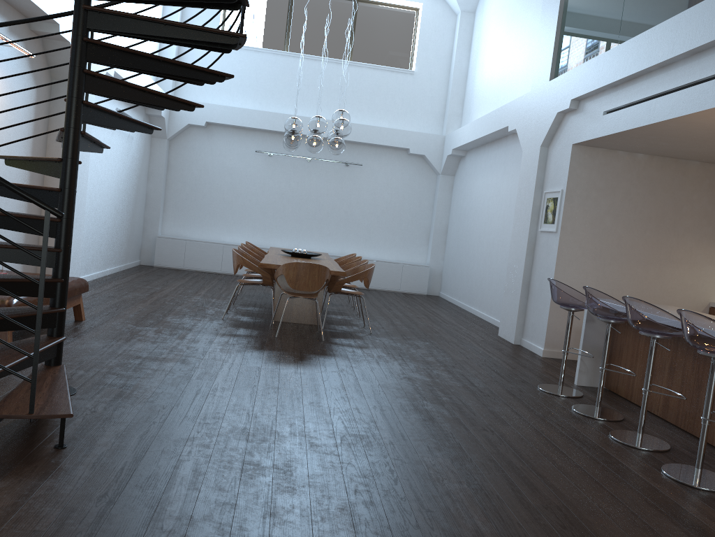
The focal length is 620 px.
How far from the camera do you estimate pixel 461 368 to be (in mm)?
6156

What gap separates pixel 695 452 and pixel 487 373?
6.78ft

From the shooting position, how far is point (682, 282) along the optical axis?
24.4 ft

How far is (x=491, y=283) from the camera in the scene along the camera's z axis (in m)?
9.98

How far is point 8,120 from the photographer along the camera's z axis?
20.2 feet

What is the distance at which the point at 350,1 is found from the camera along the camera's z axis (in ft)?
43.0

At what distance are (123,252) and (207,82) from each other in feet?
24.3

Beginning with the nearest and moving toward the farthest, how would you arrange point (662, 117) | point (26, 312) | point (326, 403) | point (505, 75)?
point (26, 312)
point (326, 403)
point (662, 117)
point (505, 75)

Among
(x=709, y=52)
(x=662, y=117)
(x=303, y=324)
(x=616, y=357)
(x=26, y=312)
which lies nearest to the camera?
(x=26, y=312)

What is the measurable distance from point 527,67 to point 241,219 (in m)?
6.41

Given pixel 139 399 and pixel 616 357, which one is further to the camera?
pixel 616 357

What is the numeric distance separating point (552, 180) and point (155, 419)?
5655 mm

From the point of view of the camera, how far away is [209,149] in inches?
500

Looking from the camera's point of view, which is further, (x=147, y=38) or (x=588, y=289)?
(x=588, y=289)

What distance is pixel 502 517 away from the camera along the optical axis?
293 cm

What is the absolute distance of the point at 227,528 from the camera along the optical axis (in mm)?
2529

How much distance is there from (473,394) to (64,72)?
573 centimetres

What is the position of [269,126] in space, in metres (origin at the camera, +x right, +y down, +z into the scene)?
(-1.77, -2.87, 12.51)

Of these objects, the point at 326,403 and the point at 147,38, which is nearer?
the point at 147,38

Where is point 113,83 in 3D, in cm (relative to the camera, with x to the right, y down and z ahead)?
(-159, -120, 402)

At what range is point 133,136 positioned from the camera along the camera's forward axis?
35.7 ft

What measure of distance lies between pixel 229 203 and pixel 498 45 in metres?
6.06

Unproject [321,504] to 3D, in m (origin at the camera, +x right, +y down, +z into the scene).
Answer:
(-0.16, 1.08, 2.84)
